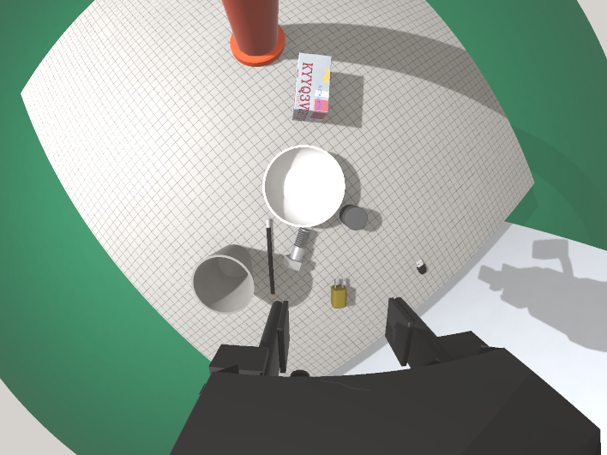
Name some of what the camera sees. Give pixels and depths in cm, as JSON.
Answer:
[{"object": "box", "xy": [312, 87], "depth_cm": 31.7}, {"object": "bolt", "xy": [297, 251], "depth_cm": 40.7}, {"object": "bowl", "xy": [303, 186], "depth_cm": 40.9}, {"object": "charger", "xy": [339, 296], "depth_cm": 42.5}, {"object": "cylinder", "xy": [353, 217], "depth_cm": 38.8}, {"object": "pencil", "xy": [270, 256], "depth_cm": 42.4}]

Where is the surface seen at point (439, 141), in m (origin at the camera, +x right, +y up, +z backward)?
(0.248, 0.156, -0.417)

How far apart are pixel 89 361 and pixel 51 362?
0.634m

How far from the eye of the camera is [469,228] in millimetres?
456

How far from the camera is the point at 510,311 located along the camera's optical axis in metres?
0.455

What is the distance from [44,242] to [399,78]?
2.069 m

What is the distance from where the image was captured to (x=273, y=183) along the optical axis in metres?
0.394

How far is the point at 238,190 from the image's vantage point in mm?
406

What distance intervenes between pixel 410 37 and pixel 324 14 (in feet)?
0.543

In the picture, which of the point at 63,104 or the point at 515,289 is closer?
the point at 63,104

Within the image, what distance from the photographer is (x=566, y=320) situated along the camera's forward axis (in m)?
0.315

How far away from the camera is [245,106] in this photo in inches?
14.99

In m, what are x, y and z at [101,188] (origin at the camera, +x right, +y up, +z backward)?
(-0.371, 0.072, -0.380)

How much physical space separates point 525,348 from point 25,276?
2685 mm

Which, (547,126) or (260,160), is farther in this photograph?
(547,126)

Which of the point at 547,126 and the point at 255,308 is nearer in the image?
the point at 255,308

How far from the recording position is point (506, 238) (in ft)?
2.075

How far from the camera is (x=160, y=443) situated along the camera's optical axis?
1533 mm
